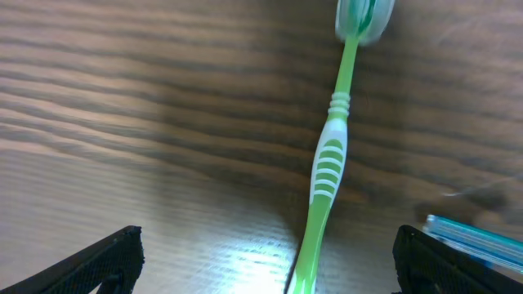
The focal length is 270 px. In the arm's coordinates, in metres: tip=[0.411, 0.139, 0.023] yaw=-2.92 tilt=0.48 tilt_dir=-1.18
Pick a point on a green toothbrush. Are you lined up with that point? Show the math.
Green toothbrush: pixel (364, 15)
Where the gripper would land: (267, 217)
Gap right in the picture ≈ 0.041 m
Gap up in the picture ≈ 0.092 m
Picture right, in the arm's axes = (cos(yaw), sin(yaw)) = (cos(-2.92), sin(-2.92)) = (-0.976, -0.220)
Picture up, in the arm's axes = (-sin(yaw), cos(yaw)) = (0.220, -0.976)
Move = gap right × picture right + gap up × picture up = 0.041 × (-0.976, -0.220) + 0.092 × (0.220, -0.976) = (-0.020, -0.099) m
Goal = tip + move = (0.411, 0.139) + (-0.020, -0.099) = (0.391, 0.040) m
Distance to move = √((-0.020)² + (-0.099)²) = 0.101 m
Lined up (within 0.02 m)? 0.101 ≥ 0.02, so no
